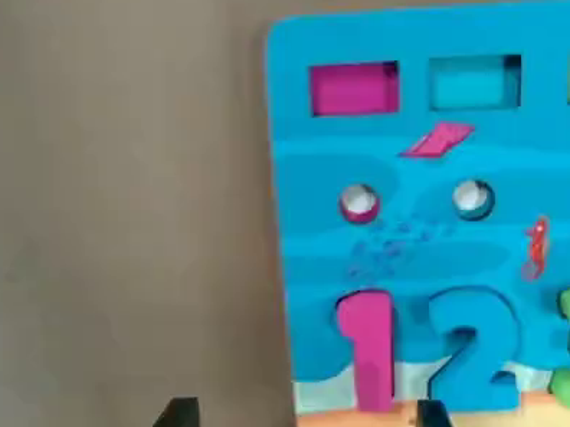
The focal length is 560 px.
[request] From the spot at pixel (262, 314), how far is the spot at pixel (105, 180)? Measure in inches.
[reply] My estimate is 2.5 inches.
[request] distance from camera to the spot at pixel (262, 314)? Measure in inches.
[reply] Its depth is about 7.0 inches.
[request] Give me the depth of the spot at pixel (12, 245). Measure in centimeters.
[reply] About 18.8 centimeters.
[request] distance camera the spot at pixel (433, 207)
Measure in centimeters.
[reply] I'd estimate 14.5 centimeters.
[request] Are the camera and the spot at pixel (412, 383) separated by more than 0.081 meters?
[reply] yes
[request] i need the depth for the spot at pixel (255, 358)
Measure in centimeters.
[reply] Looks like 18.2 centimeters.
